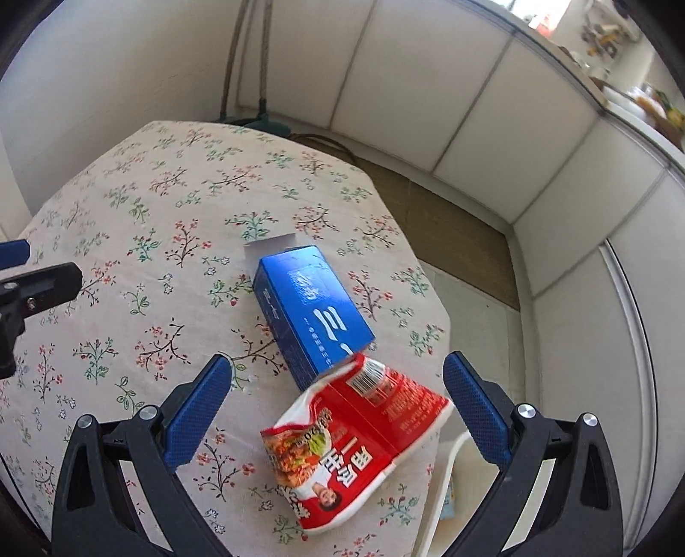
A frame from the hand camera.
(1) In this picture, how far from the camera is the surface at 318,328 in mm? Answer in JSON.
Solution: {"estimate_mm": 193}
(2) What's the depth to the surface at 527,289 in mm? Answer in JSON.
Solution: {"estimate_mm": 732}
(3) Given the surface at 177,258 and the surface at 314,500, return the one farther from the camera. Answer in JSON.
Solution: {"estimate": "surface at 177,258"}
(4) The surface at 318,328 from the surface at 483,130, distance in mm? Answer in JSON.
Solution: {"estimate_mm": 857}
